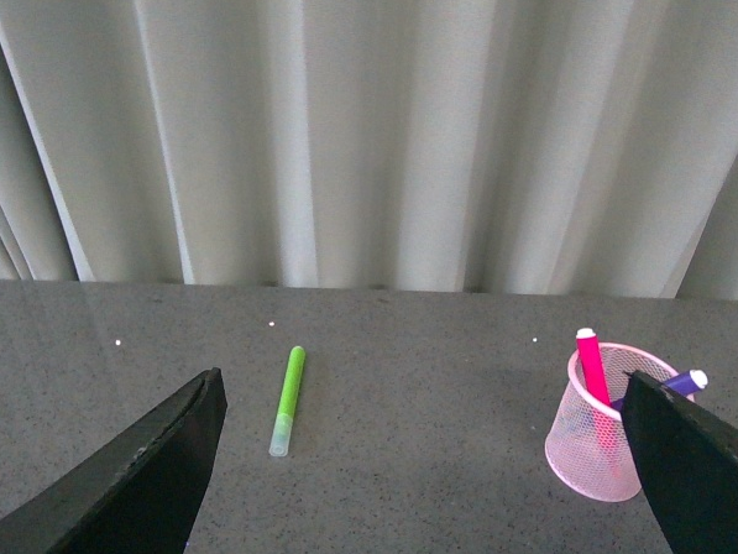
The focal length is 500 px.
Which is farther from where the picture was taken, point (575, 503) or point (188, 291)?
point (188, 291)

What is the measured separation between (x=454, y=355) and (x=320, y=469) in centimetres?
20.2

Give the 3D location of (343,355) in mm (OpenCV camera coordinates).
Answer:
(-28, 85, 532)

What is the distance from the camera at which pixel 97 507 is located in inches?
2.45

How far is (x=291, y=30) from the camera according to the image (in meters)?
0.485

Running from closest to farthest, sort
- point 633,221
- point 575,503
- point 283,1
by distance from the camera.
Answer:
point 575,503 → point 283,1 → point 633,221

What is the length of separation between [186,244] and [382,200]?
0.251 metres

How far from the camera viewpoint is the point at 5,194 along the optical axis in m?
0.580

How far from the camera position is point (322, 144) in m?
0.542

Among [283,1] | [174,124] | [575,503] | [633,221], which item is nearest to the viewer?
[575,503]

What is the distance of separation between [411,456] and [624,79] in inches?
17.50

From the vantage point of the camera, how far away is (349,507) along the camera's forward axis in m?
0.376

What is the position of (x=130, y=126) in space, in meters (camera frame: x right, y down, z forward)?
(-0.281, -0.177, 0.584)

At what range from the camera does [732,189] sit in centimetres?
60.2

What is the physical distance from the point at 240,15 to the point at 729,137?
54.0 cm

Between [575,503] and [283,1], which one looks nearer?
[575,503]

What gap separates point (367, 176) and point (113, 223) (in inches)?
13.04

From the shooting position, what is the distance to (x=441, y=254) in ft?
2.030

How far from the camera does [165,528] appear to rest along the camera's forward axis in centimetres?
7.7

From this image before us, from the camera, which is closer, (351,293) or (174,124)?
(174,124)

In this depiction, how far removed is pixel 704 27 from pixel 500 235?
0.997 ft

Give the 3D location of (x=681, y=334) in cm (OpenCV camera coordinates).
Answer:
(38.2, 7.0, 59.2)

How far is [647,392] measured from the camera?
92mm
